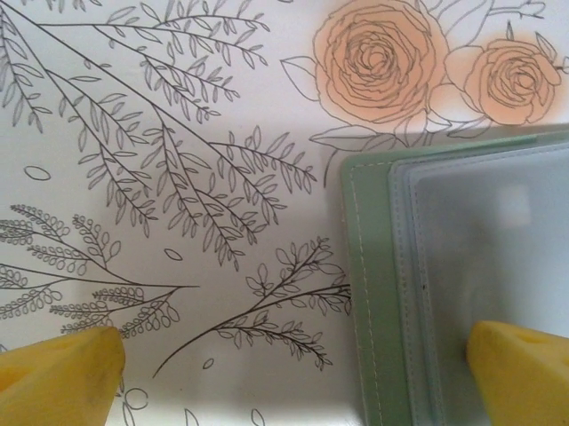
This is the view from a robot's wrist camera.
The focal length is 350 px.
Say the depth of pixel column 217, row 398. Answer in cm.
10.2 centimetres
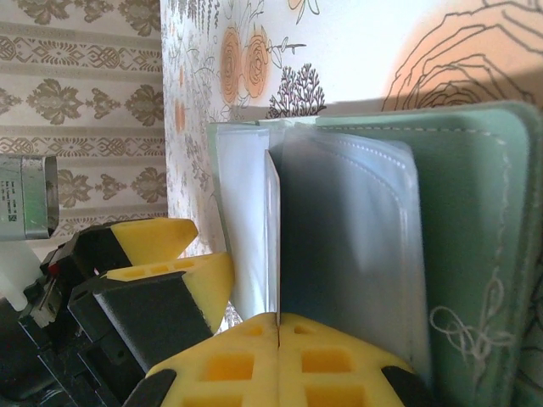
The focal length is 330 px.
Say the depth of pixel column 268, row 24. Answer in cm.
12.9 centimetres
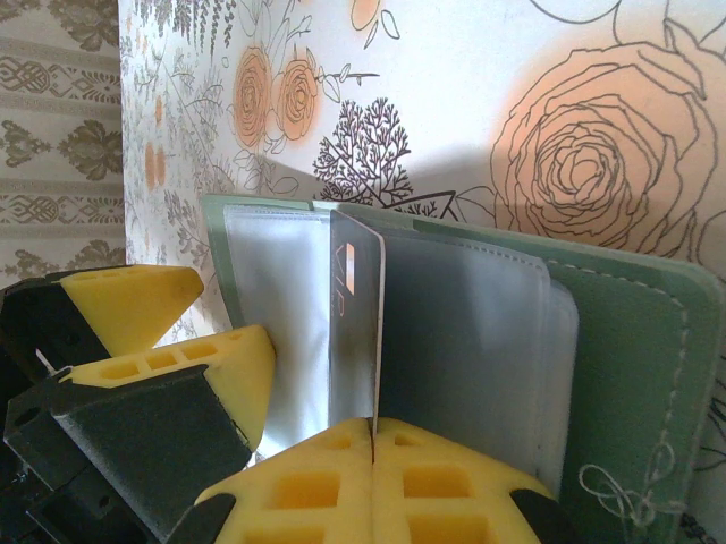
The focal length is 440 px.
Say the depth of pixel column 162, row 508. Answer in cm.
12.6 centimetres
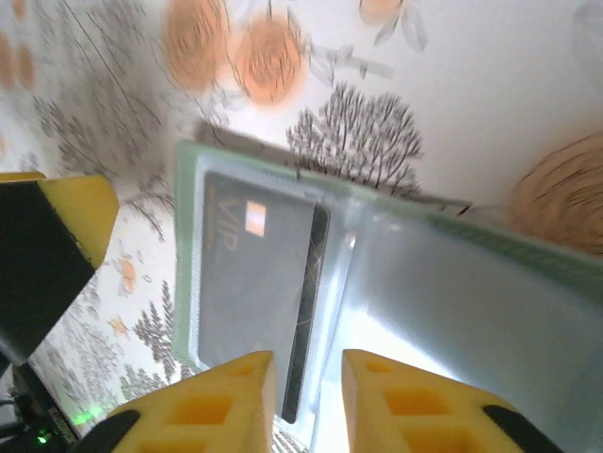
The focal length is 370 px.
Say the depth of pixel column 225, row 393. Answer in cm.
7.0 centimetres
